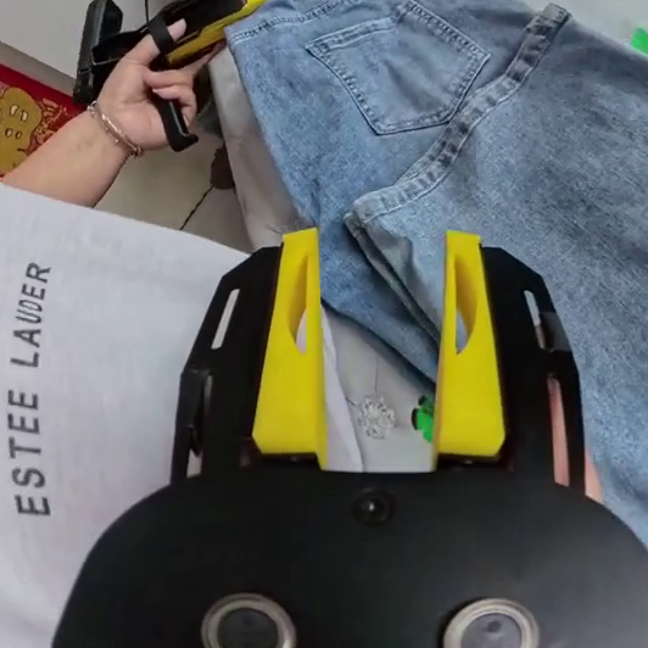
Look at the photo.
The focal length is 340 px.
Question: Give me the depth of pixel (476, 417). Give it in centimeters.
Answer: ~6.6 cm

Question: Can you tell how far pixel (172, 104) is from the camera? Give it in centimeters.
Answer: ~26.1 cm

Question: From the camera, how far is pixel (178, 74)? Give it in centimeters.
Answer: ~24.6 cm

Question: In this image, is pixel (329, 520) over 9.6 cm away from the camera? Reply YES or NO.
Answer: NO

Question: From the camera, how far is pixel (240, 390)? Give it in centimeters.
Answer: ~7.7 cm

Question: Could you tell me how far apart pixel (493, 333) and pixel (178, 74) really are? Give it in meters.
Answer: ~0.335 m

